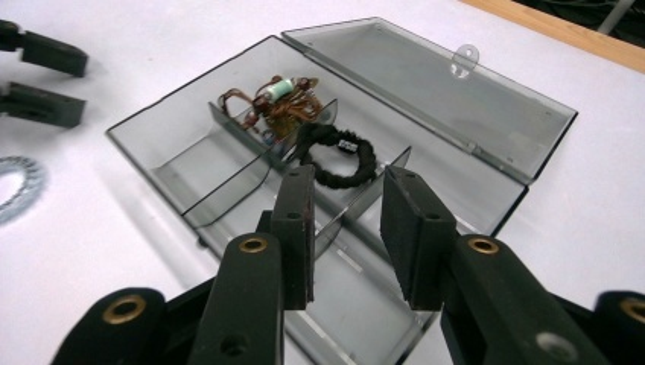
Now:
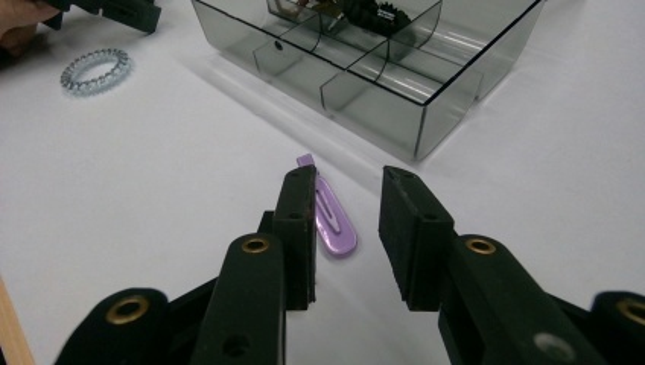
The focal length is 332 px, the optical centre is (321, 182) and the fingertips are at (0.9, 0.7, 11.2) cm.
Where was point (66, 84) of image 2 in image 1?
out of view
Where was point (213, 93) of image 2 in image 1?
[137, 241]
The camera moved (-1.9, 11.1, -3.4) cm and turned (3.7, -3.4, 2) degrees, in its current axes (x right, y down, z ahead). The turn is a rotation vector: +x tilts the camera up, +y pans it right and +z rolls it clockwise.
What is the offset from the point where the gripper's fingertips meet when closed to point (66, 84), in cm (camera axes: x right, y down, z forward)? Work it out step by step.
Match in image 1: out of view, so can't triangulate
Depth ~ 24.1 cm
Right of the camera ~ -18.8 cm
Down from the camera ~ -7.2 cm
From the fingertips = (right, down, depth) - fingertips = (-18.8, -7.2, 24.1) - (0.9, 0.7, 11.2) = (-19.7, -7.9, 12.9) cm
Would the fingertips close on that exact spot? no
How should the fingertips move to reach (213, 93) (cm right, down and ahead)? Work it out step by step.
Match in image 1: (137, 241)
Lens distortion: small
Corrected for the turn = (137, 241) rotated by (-3.7, 3.4, -2) degrees = (162, 267)
Disparity in y = 267 - 93 = 174 px
Pixels from centre = 267 - 182 = 85 px
Depth = (focal length * move down - pixels from centre * move ahead) / disparity = (332 * 11.1 - 85 * (-3.4)) / 174 = (3685.2 - (-289)) / 174 = 3974.2 / 174 = 22.8 cm
Right of the camera = (x - centre x) * depth / focal length = (213 - 321) * 22.8 / 332 = -7.4 cm
Down from the camera = (y - centre y) * depth / focal length = (93 - 182) * 22.8 / 332 = -6.1 cm
From the fingertips = (right, down, depth) - fingertips = (-7.4, -6.1, 22.8) - (0.9, 0.7, 11.2) = (-8.3, -6.8, 11.6) cm
Would the fingertips close on that exact spot? no
